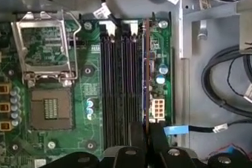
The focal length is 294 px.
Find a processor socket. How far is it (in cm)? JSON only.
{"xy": [47, 109], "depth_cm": 28.6}
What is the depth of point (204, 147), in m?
0.305
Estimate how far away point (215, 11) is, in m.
0.178
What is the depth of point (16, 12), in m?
0.279
